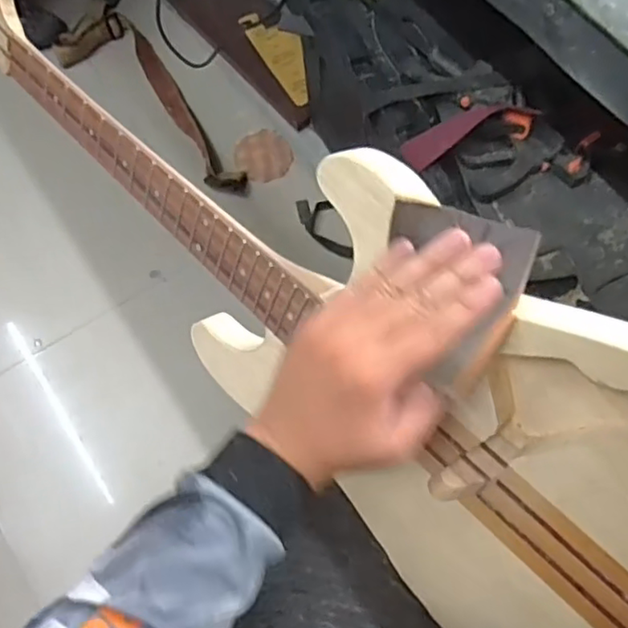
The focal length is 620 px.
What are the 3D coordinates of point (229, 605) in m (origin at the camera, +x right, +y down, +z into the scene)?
(-0.050, 0.171, 0.361)

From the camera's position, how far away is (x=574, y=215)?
0.857 metres

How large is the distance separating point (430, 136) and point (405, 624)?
2.057 ft

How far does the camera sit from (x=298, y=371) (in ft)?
1.287

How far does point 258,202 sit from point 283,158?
119mm

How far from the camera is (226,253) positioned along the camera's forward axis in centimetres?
52.0

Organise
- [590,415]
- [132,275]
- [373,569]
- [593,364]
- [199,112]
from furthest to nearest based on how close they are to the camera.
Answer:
[199,112] > [132,275] > [373,569] > [590,415] > [593,364]

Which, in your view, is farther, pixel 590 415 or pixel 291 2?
pixel 291 2

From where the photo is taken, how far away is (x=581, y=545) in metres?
0.400

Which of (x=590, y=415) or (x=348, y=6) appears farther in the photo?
(x=348, y=6)

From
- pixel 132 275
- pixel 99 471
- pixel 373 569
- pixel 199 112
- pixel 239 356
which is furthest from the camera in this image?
pixel 199 112

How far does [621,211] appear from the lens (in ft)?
2.864

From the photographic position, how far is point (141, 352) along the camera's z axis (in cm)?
120.3

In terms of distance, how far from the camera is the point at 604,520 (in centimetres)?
38.3

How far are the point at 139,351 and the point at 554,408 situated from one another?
0.934 m

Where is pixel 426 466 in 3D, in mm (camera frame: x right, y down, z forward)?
(84, 113, 459)

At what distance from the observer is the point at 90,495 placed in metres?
1.098

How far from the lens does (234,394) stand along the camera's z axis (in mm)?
582

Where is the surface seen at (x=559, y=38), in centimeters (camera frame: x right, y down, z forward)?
(21.7, -24.3, 55.5)

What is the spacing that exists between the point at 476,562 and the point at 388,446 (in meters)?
0.167

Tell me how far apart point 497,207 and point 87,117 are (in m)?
0.548

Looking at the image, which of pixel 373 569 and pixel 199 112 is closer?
pixel 373 569

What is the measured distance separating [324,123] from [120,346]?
0.606 metres
